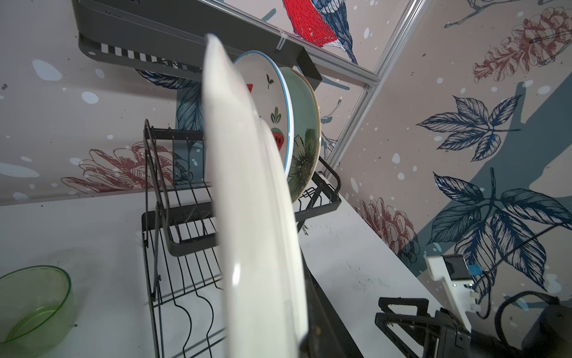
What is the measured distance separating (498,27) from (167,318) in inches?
36.76

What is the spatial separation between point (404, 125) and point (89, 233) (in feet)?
2.930

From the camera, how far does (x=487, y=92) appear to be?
52.2 cm

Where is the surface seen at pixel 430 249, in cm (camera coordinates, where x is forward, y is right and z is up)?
(66.0, 47.7, -23.0)

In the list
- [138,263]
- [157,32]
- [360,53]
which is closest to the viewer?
[157,32]

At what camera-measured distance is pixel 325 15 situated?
1.778 feet

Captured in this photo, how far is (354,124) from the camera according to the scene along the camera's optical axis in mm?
841

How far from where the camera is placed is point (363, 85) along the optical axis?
0.763m

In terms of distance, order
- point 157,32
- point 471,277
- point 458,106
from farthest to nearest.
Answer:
point 458,106 > point 471,277 > point 157,32

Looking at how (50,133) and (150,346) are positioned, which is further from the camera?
(50,133)

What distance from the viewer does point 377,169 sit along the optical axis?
0.785 metres

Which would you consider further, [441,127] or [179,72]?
[441,127]

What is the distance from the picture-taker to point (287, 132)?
207 mm

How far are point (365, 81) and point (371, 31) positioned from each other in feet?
0.450

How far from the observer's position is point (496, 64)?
508 millimetres

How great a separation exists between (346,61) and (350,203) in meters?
0.537

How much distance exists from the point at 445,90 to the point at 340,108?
1.048ft

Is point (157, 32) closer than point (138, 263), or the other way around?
point (157, 32)

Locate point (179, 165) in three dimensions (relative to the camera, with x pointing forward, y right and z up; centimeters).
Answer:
(57.4, -30.1, 2.5)

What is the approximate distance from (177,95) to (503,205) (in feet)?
2.796

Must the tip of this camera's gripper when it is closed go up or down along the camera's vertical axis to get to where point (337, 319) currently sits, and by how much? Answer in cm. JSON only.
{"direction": "down", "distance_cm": 18.5}

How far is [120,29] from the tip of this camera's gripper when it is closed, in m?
0.322

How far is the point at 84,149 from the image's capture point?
434 mm

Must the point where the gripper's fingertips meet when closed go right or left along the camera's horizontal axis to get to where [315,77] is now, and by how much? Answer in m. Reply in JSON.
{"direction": "right", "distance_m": 0.072}

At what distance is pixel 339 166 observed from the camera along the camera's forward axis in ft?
3.072

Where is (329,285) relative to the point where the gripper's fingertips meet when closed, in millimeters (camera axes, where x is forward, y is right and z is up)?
(405, 112, -205)

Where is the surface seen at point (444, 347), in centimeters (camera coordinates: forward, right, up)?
(23.4, 18.5, -18.8)
